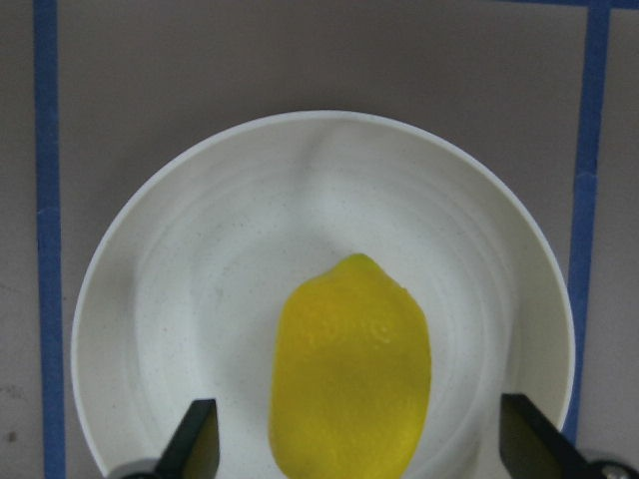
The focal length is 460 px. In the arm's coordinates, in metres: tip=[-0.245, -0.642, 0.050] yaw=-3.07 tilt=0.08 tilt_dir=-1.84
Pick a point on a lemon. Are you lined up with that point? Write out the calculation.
Lemon: pixel (351, 368)
Spot straight below the gripper: (355, 406)
Offset right in the image: about -0.002 m
Offset up in the image: about 0.017 m
Image right, in the arm's axes = (cos(yaw), sin(yaw)) = (cos(-3.07), sin(-3.07)) = (-0.997, -0.072)
Image up, in the arm's axes = (-sin(yaw), cos(yaw)) = (0.072, -0.997)
Move = offset right * image right + offset up * image up = -0.002 * (-0.997, -0.072) + 0.017 * (0.072, -0.997) = (0.003, -0.017) m
Target = tip + move = (-0.245, -0.642) + (0.003, -0.017) = (-0.242, -0.659) m
Distance to move = sqrt(0.003^2 + (-0.017)^2) = 0.017 m
Lined up (within 0.02 m)? 0.017 < 0.02, so yes
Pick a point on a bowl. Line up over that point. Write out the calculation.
Bowl: pixel (261, 207)
Spot straight below the gripper: (355, 406)
Offset right in the image: about -0.034 m
Offset up in the image: about 0.071 m
Image right, in the arm's axes = (cos(yaw), sin(yaw)) = (cos(-3.07), sin(-3.07)) = (-0.997, -0.072)
Image up, in the arm's axes = (-sin(yaw), cos(yaw)) = (0.072, -0.997)
Move = offset right * image right + offset up * image up = -0.034 * (-0.997, -0.072) + 0.071 * (0.072, -0.997) = (0.039, -0.068) m
Target = tip + move = (-0.245, -0.642) + (0.039, -0.068) = (-0.206, -0.710) m
Distance to move = sqrt(0.039^2 + (-0.068)^2) = 0.078 m
Lined up to begin with (within 0.02 m)? 0.078 >= 0.02, so no
